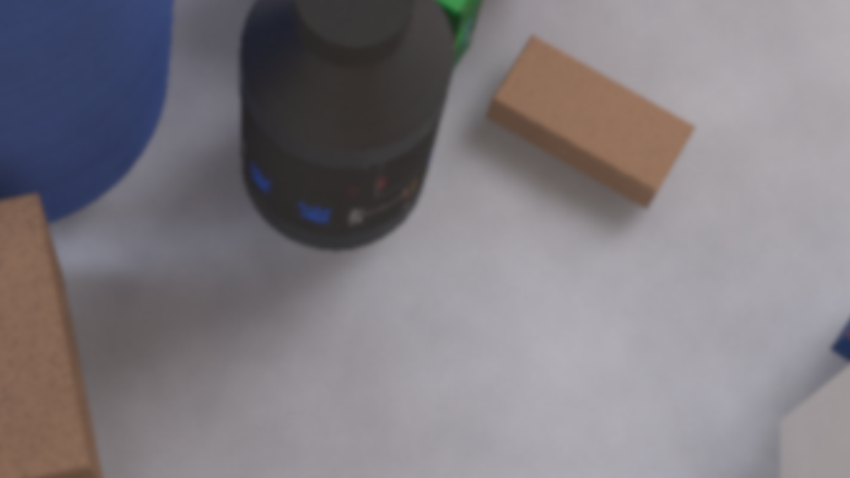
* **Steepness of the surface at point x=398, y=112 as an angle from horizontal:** 57°
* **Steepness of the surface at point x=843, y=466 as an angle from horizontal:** 90°
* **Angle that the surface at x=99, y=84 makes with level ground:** 87°
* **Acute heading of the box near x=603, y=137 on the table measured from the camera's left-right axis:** 30°
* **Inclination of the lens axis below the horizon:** 71°
